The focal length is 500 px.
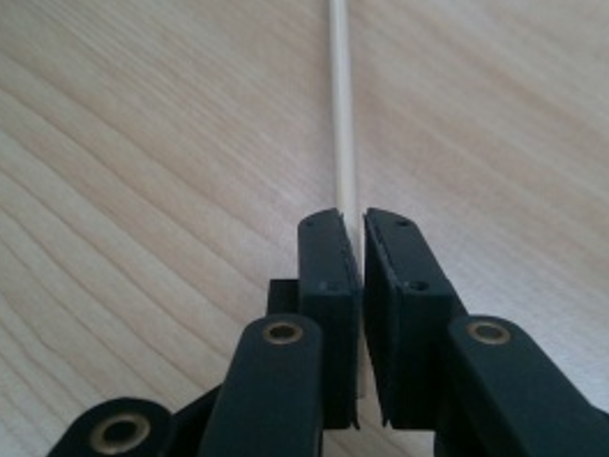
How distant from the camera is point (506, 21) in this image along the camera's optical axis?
0.150 meters

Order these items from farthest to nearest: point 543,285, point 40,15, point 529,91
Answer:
1. point 40,15
2. point 529,91
3. point 543,285

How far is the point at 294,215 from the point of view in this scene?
133 millimetres

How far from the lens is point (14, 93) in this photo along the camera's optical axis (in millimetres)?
157

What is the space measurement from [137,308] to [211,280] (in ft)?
0.065

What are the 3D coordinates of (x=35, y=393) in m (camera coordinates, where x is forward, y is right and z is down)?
(0.123, -0.066, 0.040)

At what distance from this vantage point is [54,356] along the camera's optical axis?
125 mm

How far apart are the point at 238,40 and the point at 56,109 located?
6.0cm

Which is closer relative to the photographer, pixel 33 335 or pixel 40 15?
pixel 33 335

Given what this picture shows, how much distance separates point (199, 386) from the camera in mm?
120

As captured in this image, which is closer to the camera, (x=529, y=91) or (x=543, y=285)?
(x=543, y=285)

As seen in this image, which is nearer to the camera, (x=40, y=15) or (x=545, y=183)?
(x=545, y=183)

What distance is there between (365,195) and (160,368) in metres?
0.067

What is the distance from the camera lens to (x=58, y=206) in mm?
141

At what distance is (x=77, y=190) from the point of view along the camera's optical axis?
0.466ft

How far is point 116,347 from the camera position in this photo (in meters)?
0.125

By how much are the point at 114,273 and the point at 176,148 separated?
3.9 centimetres

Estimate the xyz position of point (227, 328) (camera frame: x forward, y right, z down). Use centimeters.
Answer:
(12.4, -1.9, 2.5)

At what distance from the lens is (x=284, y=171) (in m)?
0.138

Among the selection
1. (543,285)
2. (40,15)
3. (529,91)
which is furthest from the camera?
(40,15)

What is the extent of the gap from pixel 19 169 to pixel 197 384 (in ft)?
0.274

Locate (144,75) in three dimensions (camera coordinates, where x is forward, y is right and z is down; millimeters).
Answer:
(155, -50, -48)

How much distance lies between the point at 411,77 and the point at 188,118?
67mm
